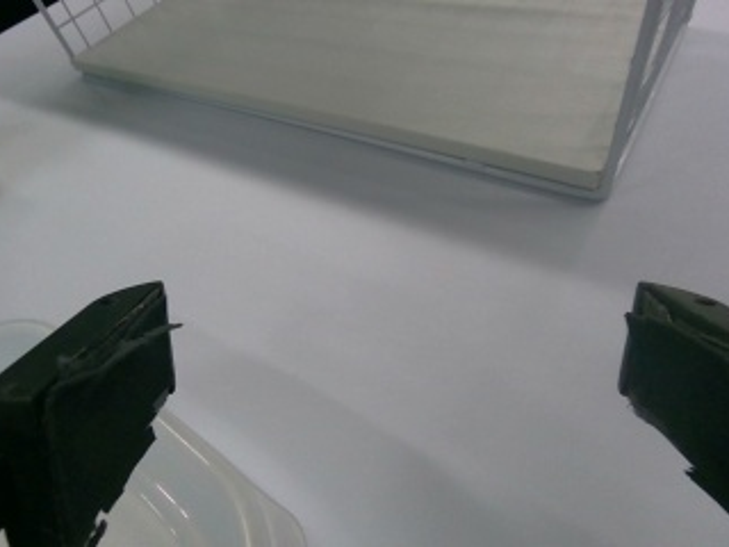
Q1. What's the straight distance from the pale board floor seen at (383, 78) over to the surface at (153, 523)? No need to be exact.
A1. 24 cm.

Q2. distance from camera to the pale board floor seen at (383, 78)? No need to be exact.
A2. 28 cm.

Q3. the camera and the surface at (550, 333) more than 46 cm apart? Answer yes or no.
A3. No.

Q4. Does the surface at (331, 523) or the surface at (103, 491) sit farther from the camera?
A4. The surface at (331, 523).

